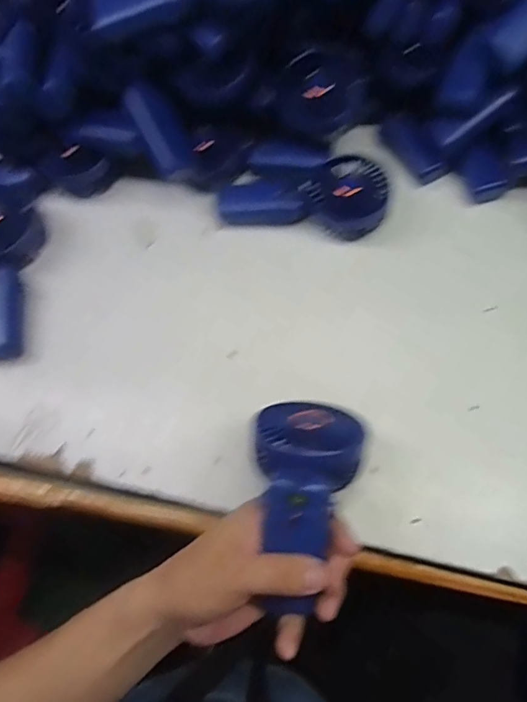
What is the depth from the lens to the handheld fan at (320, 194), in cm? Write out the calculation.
Edge pixels: (216, 199), (389, 199)
Actual size parallel to the image plane ~ 17.7 cm
Apparent size = 389 - 216 = 173 px
Focal length ~ 480 px
Depth = focal length * actual size / apparent size = 480 * 17.7 / 173 = 49.1 cm
